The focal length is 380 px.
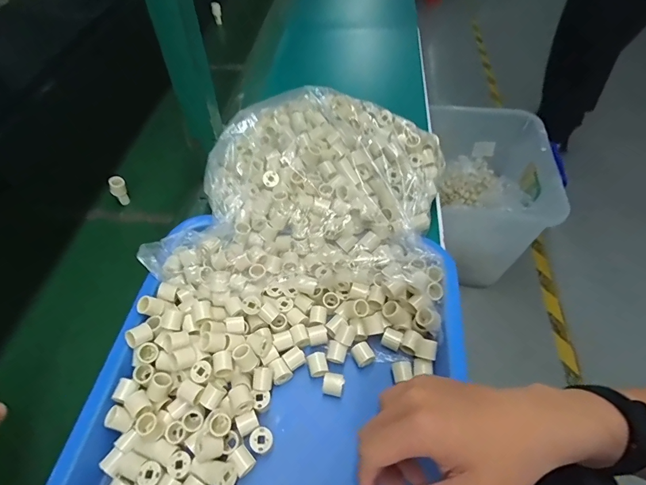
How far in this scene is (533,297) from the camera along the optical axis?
1.85m

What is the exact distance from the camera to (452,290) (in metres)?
0.40

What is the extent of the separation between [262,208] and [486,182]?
3.819 feet

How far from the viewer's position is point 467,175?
1.39 metres

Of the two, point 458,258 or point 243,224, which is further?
point 458,258

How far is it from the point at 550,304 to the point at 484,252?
0.38 meters

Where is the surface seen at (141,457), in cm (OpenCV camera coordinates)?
(-16.1, 19.1, 33.2)

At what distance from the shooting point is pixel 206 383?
35.1 centimetres

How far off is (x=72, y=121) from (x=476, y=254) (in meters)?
1.08

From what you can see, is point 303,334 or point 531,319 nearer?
point 303,334

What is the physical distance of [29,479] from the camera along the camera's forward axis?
362 millimetres

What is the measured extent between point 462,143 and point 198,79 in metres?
1.19

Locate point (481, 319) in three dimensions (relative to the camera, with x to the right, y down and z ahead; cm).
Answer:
(81.4, 39.9, 200.6)

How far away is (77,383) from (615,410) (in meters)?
0.52

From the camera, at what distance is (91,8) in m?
1.29

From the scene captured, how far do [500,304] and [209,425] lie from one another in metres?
1.88

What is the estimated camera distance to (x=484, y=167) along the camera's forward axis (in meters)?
1.42

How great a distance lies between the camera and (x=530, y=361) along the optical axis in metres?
1.96

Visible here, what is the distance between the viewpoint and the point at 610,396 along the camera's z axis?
0.30m

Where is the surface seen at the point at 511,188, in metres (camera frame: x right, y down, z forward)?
(0.568, -0.164, 1.182)

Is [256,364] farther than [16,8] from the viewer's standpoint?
No

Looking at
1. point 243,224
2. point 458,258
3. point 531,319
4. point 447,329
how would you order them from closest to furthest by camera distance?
point 447,329, point 243,224, point 458,258, point 531,319

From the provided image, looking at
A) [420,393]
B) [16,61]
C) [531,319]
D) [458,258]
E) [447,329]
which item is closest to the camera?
[420,393]
